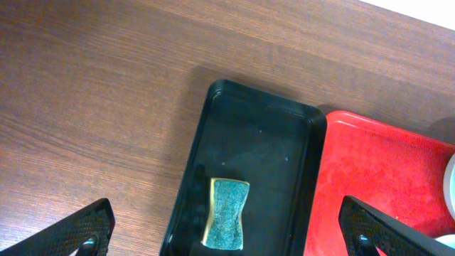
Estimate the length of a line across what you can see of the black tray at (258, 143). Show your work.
Actual span: about 19.0 cm
Opposite edges: (187, 166), (312, 203)
Span in the image = sqrt((312 - 187)^2 + (203 - 166)^2) = 130 px
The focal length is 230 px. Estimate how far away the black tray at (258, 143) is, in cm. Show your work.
Distance = focal length * actual span / span in the image = 230 * 19.0 / 130 = 33.6 cm
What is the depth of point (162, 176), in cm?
34.2
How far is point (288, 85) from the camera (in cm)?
39.8
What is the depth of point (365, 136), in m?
0.397
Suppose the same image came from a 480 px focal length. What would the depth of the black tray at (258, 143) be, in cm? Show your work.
Distance = focal length * actual span / span in the image = 480 * 19.0 / 130 = 70.2 cm
